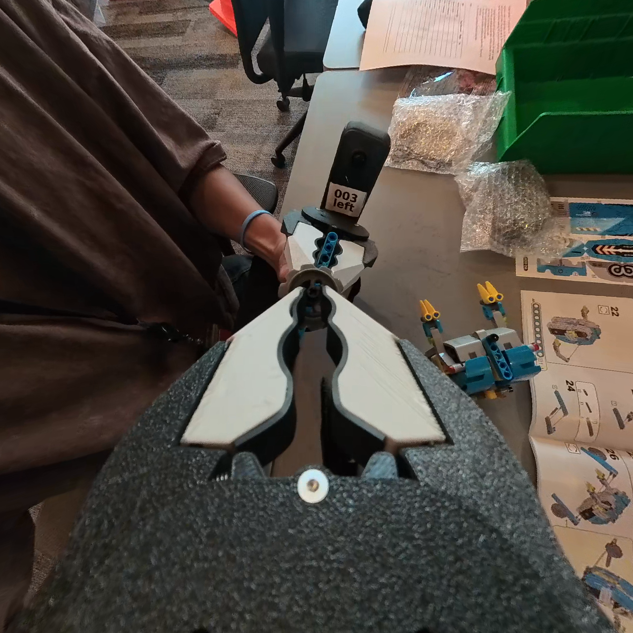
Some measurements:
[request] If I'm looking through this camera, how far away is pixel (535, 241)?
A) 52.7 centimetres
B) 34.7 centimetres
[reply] B
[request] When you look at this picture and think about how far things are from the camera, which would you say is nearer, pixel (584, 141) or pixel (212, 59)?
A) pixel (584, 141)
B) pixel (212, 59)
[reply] A
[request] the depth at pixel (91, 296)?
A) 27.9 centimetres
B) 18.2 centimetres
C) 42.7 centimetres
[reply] A
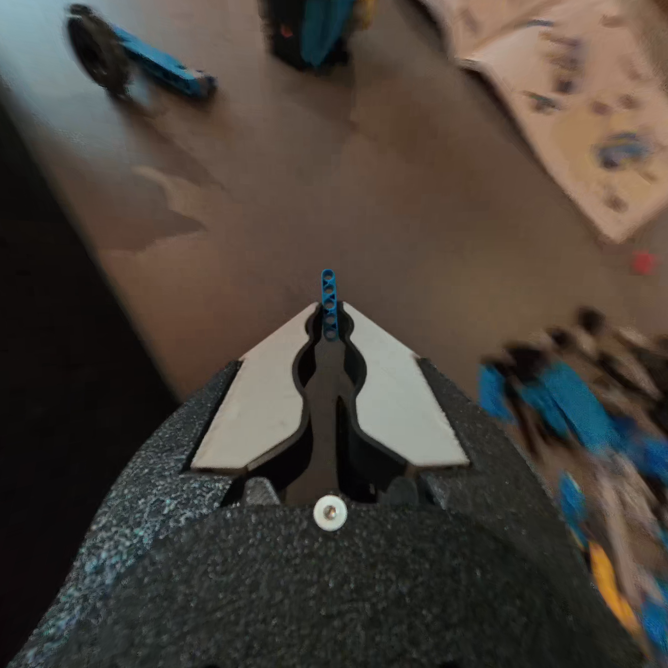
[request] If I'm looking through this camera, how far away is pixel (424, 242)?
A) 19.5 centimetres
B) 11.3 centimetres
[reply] A
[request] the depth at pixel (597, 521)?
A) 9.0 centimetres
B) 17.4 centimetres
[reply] B
